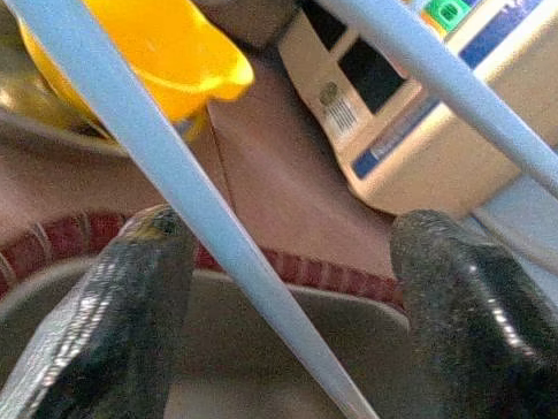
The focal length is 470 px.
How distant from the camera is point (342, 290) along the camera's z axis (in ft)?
1.005

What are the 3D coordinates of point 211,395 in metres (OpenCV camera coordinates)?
(-0.051, 0.139, 0.337)

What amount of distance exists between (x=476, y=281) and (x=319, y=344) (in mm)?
30

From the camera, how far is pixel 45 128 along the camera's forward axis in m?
0.175

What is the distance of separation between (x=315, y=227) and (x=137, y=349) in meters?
0.259

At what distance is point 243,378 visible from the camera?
1.148ft

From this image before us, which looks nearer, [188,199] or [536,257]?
[188,199]

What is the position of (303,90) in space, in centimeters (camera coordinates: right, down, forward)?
(2.1, -10.4, 40.2)

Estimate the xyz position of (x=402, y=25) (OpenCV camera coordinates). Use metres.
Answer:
(0.017, -0.025, 0.063)

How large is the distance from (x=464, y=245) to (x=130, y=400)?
0.190ft

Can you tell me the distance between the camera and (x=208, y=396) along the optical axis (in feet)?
1.105

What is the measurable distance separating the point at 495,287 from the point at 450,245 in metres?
0.014

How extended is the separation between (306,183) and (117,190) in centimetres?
16.1

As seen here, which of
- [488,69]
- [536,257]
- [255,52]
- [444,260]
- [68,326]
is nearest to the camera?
[68,326]

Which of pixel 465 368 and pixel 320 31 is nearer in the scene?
pixel 465 368

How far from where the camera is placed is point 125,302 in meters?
0.063

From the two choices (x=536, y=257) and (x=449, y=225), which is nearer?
(x=449, y=225)

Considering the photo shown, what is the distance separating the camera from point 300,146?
38.4 centimetres

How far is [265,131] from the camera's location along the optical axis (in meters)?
0.363

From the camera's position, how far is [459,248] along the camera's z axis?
7.9 centimetres

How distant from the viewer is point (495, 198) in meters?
0.426

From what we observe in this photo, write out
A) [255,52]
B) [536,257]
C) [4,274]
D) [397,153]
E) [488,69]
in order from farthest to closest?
[255,52] → [536,257] → [397,153] → [488,69] → [4,274]

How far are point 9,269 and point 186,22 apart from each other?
0.580 feet
